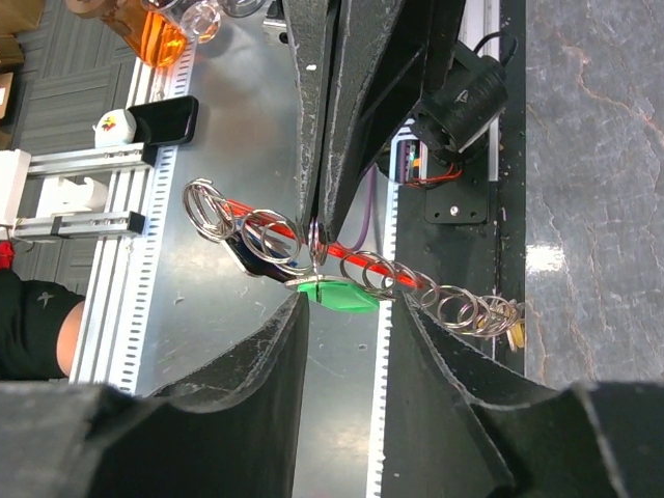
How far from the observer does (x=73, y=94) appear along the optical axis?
84.75 inches

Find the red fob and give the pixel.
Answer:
[370,269]

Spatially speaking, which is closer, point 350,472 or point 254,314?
point 350,472

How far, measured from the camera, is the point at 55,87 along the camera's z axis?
7.273 ft

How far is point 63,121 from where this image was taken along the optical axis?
6.987ft

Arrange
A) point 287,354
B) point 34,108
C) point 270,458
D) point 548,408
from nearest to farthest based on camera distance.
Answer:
point 548,408 < point 270,458 < point 287,354 < point 34,108

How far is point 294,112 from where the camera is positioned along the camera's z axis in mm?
627

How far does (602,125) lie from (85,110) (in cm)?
220.9

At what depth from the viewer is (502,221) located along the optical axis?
0.493 m

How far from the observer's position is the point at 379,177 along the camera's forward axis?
550 mm

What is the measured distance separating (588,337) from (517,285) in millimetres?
85

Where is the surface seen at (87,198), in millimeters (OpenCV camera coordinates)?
(-384, -80, 725)

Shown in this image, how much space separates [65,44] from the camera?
2.273 m

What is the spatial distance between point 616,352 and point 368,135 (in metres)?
0.385

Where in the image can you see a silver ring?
(316, 244)

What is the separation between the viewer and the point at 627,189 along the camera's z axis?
1.447 feet

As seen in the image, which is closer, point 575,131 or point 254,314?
point 575,131

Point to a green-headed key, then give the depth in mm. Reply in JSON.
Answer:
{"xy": [339, 296], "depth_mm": 170}

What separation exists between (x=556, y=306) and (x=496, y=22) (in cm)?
35.5

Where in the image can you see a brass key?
(510, 327)

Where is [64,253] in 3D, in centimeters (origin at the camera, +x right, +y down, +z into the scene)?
(-112.5, 1.9, 194.6)
